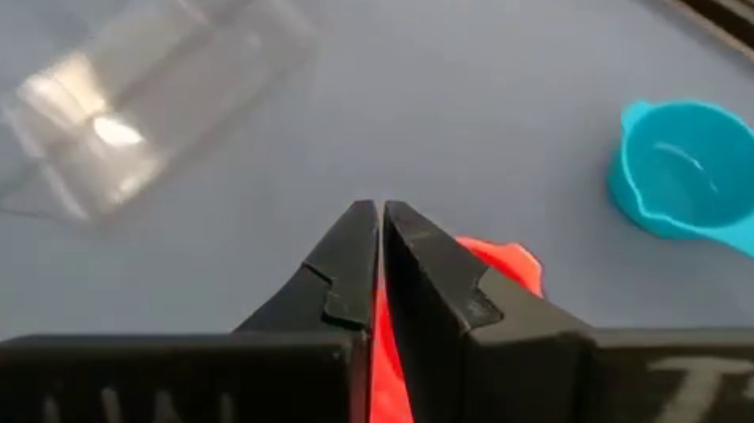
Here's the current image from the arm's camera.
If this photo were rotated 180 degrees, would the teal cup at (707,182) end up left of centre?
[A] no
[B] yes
[B]
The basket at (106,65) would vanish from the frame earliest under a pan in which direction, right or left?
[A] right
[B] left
[A]
